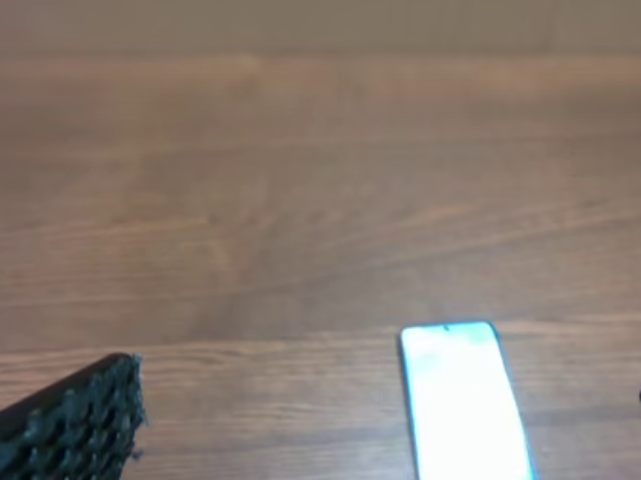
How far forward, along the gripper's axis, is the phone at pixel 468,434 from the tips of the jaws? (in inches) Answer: The phone at pixel 468,434: 6.6 inches.
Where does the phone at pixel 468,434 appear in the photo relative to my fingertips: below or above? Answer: The phone at pixel 468,434 appears below the fingertips in the photo.
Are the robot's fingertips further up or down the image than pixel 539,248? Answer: In the image, the robot's fingertips appear further down.
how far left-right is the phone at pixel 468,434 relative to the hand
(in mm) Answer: 61 millimeters right to line up with the phone at pixel 468,434.
